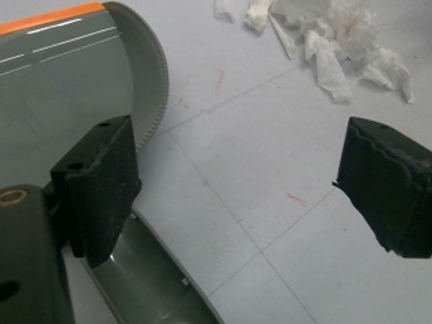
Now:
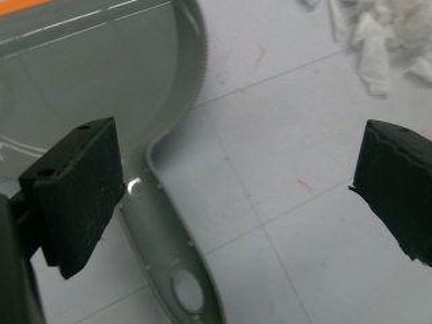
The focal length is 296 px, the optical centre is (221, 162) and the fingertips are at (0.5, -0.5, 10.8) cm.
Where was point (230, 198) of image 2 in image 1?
[218, 227]
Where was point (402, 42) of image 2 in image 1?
[348, 55]
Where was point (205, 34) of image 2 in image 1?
[161, 60]
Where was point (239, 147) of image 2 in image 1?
[217, 168]
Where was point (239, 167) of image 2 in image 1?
[221, 190]
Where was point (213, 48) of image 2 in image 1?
[172, 74]
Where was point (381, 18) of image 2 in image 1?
[325, 33]
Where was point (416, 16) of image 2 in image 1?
[355, 29]
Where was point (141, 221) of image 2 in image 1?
[117, 269]
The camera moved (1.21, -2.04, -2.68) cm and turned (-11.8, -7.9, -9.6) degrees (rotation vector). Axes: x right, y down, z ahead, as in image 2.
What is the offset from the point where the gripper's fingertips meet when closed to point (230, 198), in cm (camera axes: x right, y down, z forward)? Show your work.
Same point in image 1: (218, 227)
Lens distortion: small
With the camera's turn undone = (218, 227) rotated by (11.8, 7.9, 9.6) degrees = (253, 167)
Parallax in y = 167 - 198 = -31 px
Pixels from centre = 167 - 162 = 5 px
Depth = (focal length · move down - pixels from centre · move ahead) / parallax = (296 · (-2.04) - 5 · (-2.68)) / (-31) = (-603.84 - (-13.4)) / (-31) = -590.44 / (-31) = 19.0 cm
Right of the camera = (x - centre x) · depth / focal length = (230 - 221) · 19.0 / 296 = 0.6 cm
Down from the camera = (y - centre y) · depth / focal length = (198 - 162) · 19.0 / 296 = 2.3 cm
From the fingertips = (right, down, depth) - fingertips = (0.6, 2.3, 19.0) - (0.5, -0.5, 10.8) = (0.1, 2.8, 8.2) cm
Between the fingers? no
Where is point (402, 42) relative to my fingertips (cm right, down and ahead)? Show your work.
Same point in image 1: (348, 55)
Lens distortion: small
With the camera's turn undone = (348, 55) rotated by (11.8, 7.9, 9.6) degrees = (442, -1)
Parallax in y = -1 - 42 = -43 px
Pixels from centre = -1 - 162 = -163 px
Depth = (focal length · move down - pixels from centre · move ahead) / parallax = (296 · (-2.04) - (-163) · (-2.68)) / (-43) = (-603.84 - 436.84) / (-43) = -1040.68 / (-43) = 24.2 cm
Right of the camera ≈ 15.0 cm
Down from the camera ≈ -10.0 cm
From the fingertips = (right, down, depth) - fingertips = (15.0, -10.0, 24.2) - (0.5, -0.5, 10.8) = (14.5, -9.5, 13.4) cm
Between the fingers? no
